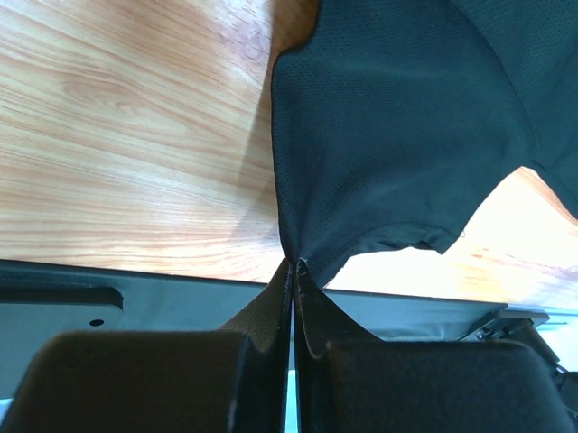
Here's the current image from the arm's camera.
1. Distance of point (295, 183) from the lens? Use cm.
15.0 centimetres
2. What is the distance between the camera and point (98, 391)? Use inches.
1.2 inches
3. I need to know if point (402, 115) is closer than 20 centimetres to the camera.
yep
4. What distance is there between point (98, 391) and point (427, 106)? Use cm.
15.7 centimetres
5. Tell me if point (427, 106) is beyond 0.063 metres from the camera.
yep
